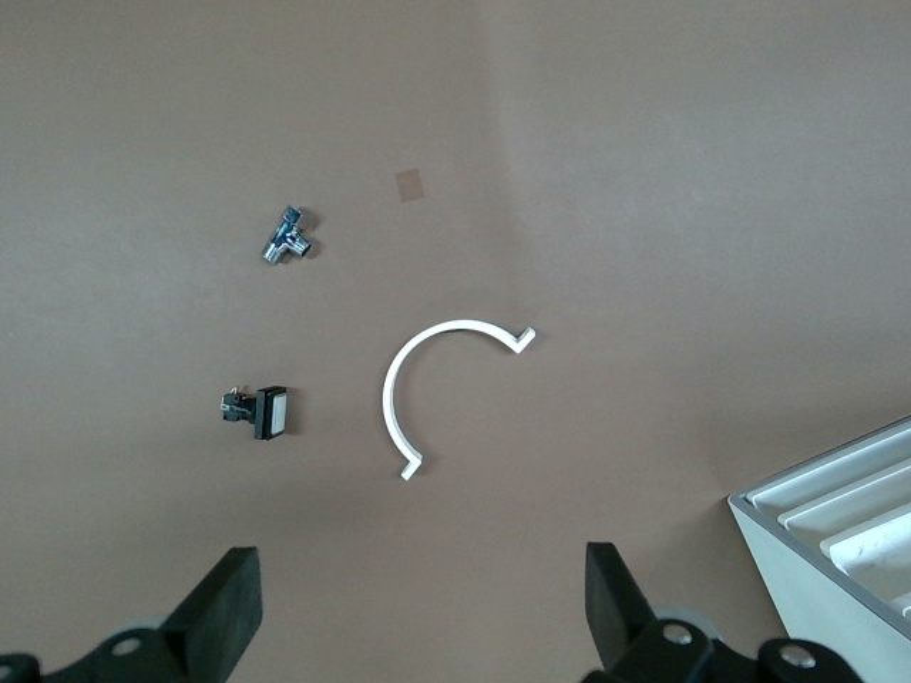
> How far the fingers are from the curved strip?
40.2 centimetres
